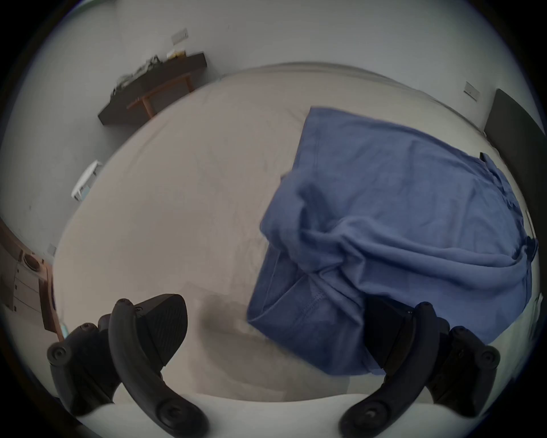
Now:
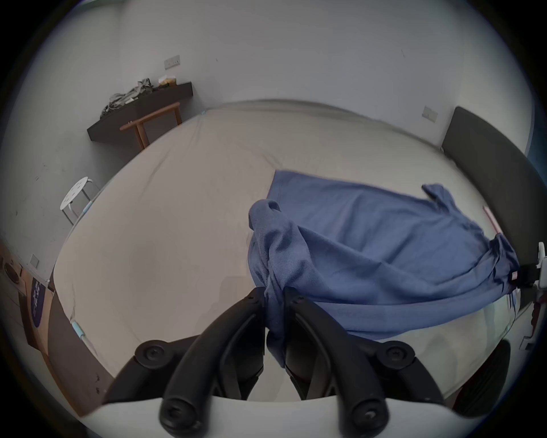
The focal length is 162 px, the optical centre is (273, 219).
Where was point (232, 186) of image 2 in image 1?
[235, 149]
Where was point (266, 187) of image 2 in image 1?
[291, 148]
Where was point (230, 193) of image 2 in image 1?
[230, 160]
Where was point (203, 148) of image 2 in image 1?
[208, 109]
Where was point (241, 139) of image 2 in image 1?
[257, 95]
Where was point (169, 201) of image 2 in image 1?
[149, 179]
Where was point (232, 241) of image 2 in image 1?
[219, 252]
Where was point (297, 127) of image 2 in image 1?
[330, 84]
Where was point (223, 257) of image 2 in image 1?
[200, 284]
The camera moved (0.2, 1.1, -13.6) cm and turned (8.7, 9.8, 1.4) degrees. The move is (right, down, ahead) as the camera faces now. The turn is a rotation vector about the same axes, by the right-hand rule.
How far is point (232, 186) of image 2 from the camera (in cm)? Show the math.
In image 1: (235, 149)
Lens distortion: too large to triangulate
Depth: about 33.1 cm
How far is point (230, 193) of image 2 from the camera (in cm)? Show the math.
In image 1: (230, 160)
Lens distortion: small
With the camera's turn undone = (230, 160) rotated by (-8.7, -9.8, -1.4) degrees = (200, 185)
Parallax in x = 200 - 230 = -30 px
Pixels from centre = 200 - 273 = -73 px
Depth = (focal length * move right - pixels from centre * move ahead) / parallax = (162 * 0.2 - (-73) * (-13.6)) / (-30) = (32.4 - 992.8) / (-30) = -960.4 / (-30) = 32.0 cm
